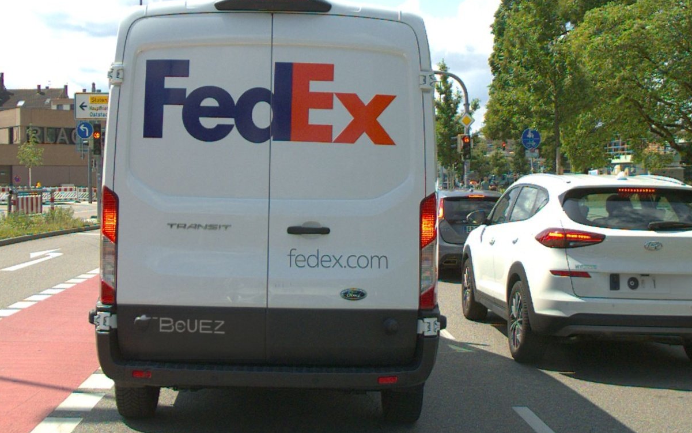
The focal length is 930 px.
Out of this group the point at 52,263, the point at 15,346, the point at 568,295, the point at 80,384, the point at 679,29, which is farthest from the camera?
the point at 679,29

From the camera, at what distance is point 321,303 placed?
511 cm

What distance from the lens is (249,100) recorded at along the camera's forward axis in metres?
5.18

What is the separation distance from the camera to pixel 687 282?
7762 millimetres

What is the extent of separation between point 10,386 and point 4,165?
75.0m

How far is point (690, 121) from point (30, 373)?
1205 inches

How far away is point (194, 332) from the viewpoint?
16.7ft

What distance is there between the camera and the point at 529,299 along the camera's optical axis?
8.26 meters

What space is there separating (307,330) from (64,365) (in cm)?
350

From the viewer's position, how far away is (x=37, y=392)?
22.3 feet

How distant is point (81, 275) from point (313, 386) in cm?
1067

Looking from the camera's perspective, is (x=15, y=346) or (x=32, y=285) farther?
(x=32, y=285)

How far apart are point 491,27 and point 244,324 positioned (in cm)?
7095

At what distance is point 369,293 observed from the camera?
5142 millimetres

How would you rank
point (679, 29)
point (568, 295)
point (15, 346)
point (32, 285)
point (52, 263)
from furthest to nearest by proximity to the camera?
point (679, 29), point (52, 263), point (32, 285), point (15, 346), point (568, 295)

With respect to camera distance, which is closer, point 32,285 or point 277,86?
point 277,86

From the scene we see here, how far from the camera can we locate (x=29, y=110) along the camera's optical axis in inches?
3086

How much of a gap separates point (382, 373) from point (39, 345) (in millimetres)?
4697

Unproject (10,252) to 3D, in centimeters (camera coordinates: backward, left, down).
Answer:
(-1931, 707, 72)

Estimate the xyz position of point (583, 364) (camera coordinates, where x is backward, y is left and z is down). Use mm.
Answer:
(-8233, -2055, 1216)

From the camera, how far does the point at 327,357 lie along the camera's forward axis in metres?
5.12

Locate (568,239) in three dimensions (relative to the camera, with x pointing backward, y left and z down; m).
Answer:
(-7.85, -1.85, 0.18)
